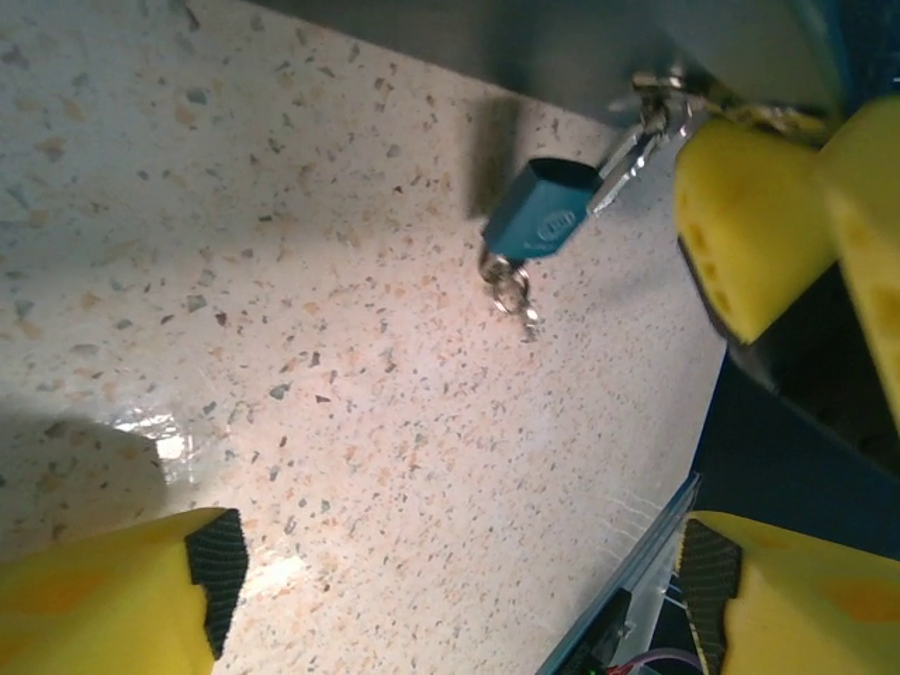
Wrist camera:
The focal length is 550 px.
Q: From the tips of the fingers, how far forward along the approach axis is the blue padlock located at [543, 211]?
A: 6.6 cm
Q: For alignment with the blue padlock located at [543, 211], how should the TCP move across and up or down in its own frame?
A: right by 2.0 cm, then up by 3.9 cm
